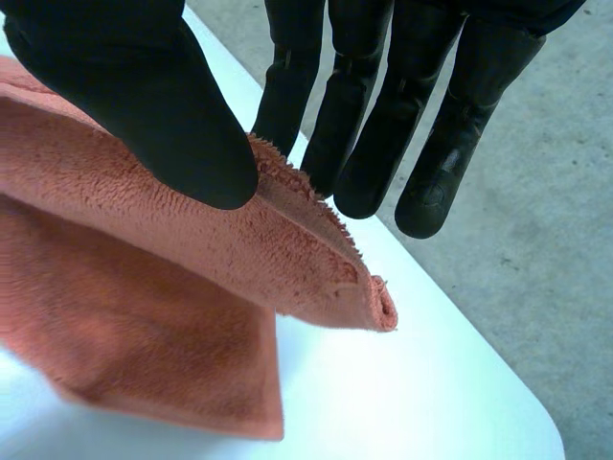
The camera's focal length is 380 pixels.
The straight-line distance between the surface at (485, 164) and the surface at (556, 176) is 9.3 cm.
Of the surface at (449, 339) and the surface at (384, 209), the more distant from the viewpoint is the surface at (384, 209).
The surface at (540, 425) is at a depth of 53.5 cm.
Looking through the camera, the surface at (543, 357) is about 57.1 cm away.
The surface at (593, 288) is at a depth of 52.3 cm.
From the viewpoint of this photo, the surface at (485, 164) is 56.1 cm away.
